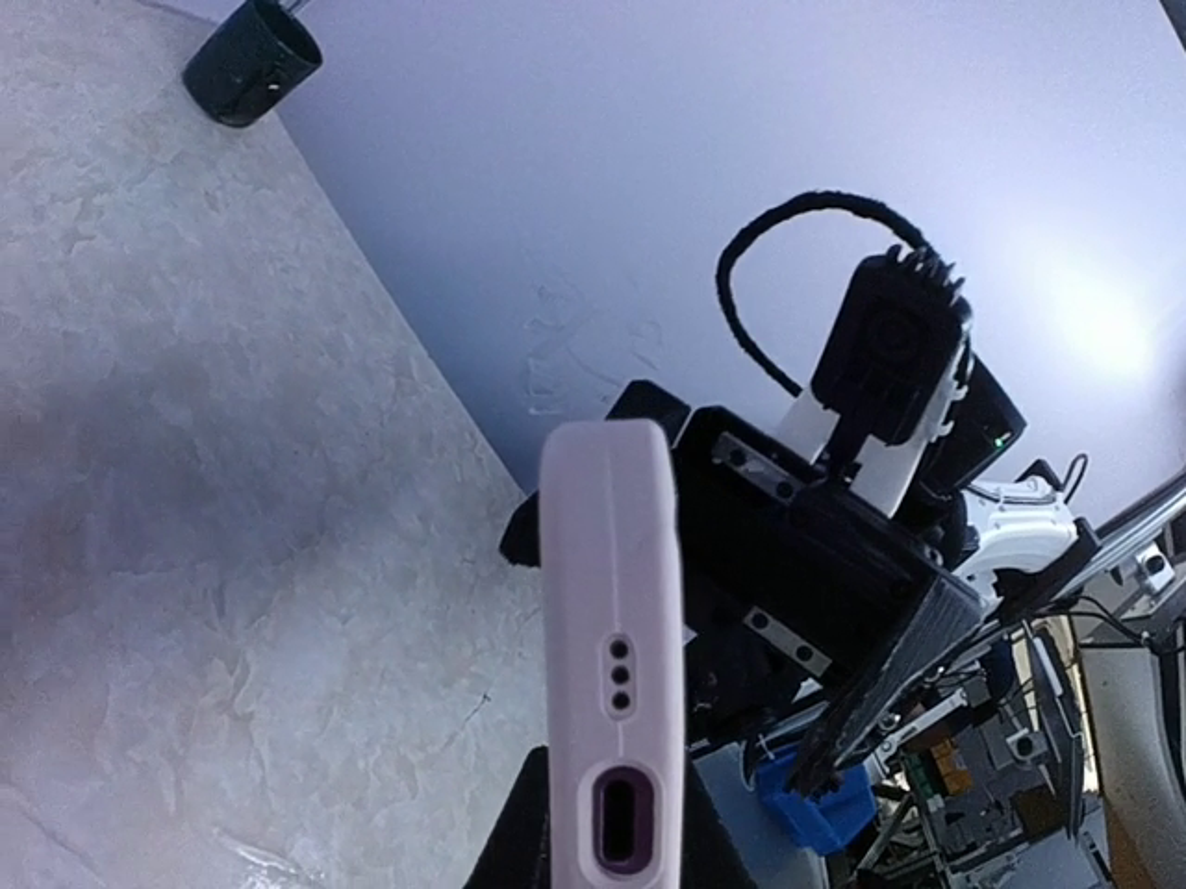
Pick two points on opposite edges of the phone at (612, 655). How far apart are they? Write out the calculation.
True size ≈ 1.2 cm
Endpoints: (547, 657), (681, 653)
Apparent size = √((681 − 547)² + (657 − 653)²) = 134 px
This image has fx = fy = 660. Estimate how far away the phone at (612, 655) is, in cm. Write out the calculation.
Depth = focal length × true size / apparent size = 660 × 1.2 / 134 = 5.9 cm
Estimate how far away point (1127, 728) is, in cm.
349.0
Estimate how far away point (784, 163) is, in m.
0.56
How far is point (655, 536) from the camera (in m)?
0.06
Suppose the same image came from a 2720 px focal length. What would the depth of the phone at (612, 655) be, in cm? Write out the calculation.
Depth = focal length × true size / apparent size = 2720 × 1.2 / 134 = 24.4 cm
